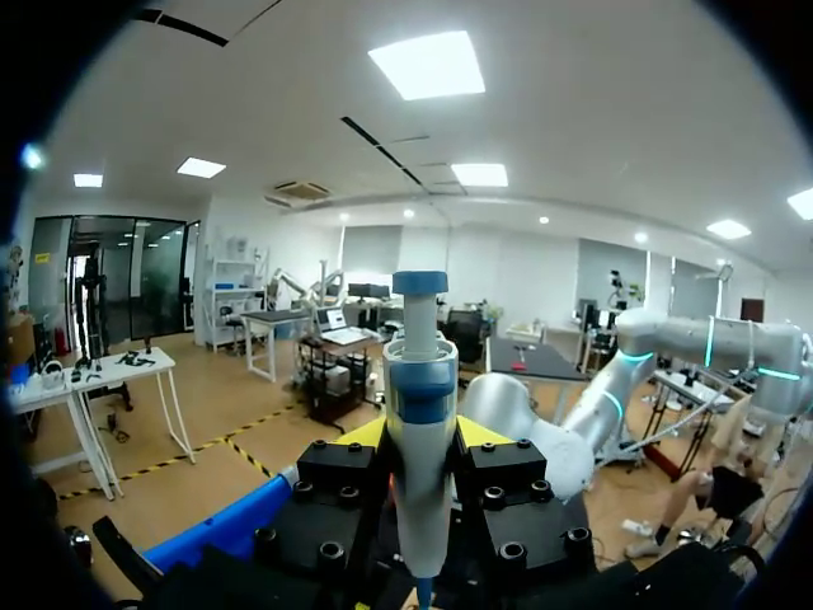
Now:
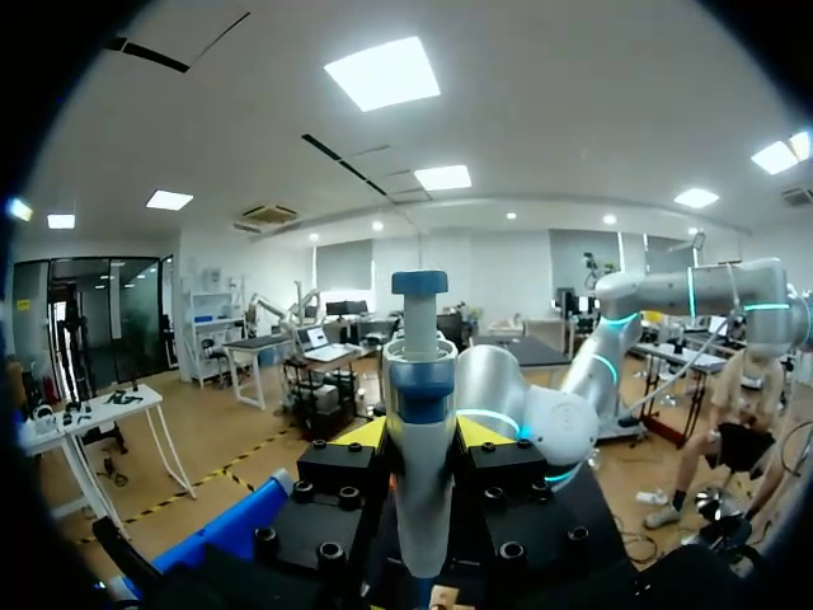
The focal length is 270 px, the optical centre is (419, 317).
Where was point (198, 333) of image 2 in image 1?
[218, 300]
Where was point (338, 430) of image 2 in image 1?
[345, 412]
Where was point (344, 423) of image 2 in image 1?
[352, 406]
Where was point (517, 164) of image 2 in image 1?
[555, 170]
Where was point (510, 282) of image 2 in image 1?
[534, 286]
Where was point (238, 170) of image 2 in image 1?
[273, 145]
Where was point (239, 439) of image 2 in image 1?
[245, 409]
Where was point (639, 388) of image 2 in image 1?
[645, 413]
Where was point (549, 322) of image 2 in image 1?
[567, 332]
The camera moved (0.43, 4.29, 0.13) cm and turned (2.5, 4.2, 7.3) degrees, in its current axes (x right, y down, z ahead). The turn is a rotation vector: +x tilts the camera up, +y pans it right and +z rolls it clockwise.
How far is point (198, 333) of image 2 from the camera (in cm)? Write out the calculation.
Same point in image 1: (218, 300)
Lens distortion: too large to triangulate
Depth ≈ 325.1 cm
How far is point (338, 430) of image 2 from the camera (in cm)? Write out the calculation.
Same point in image 1: (345, 412)
Lens distortion: too large to triangulate
Depth ≈ 230.0 cm
